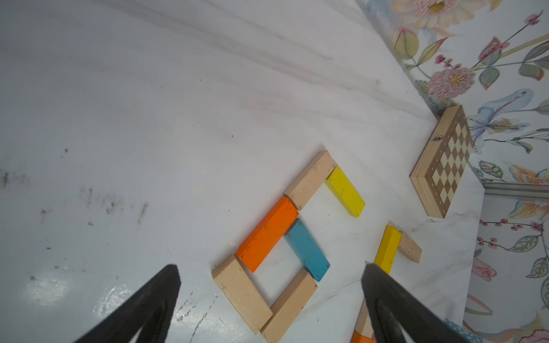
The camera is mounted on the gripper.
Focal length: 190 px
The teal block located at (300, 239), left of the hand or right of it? right
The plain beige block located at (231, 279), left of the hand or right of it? left
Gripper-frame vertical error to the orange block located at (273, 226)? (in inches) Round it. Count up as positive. -3
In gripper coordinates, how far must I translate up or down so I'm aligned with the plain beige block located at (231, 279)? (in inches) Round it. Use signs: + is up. -4
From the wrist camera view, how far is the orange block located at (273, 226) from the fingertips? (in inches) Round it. 6
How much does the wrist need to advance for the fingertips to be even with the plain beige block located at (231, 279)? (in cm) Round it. 7
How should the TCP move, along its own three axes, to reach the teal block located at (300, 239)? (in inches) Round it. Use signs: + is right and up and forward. [1, -4, 5]
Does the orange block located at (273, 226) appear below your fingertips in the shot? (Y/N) N
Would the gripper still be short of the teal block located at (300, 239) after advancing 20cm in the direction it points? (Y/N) N
